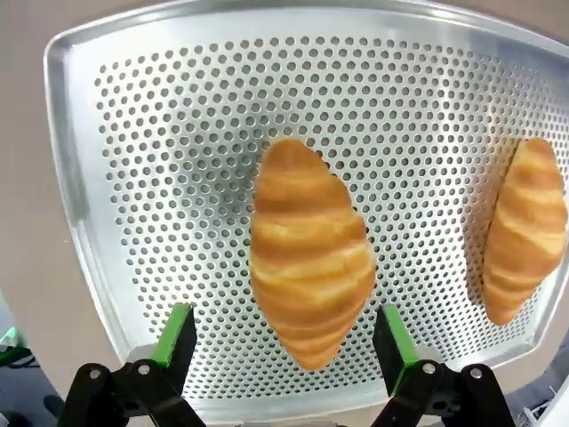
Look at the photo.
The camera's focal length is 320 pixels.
To grasp the bread located at (313, 260), the gripper must open about 64 mm.
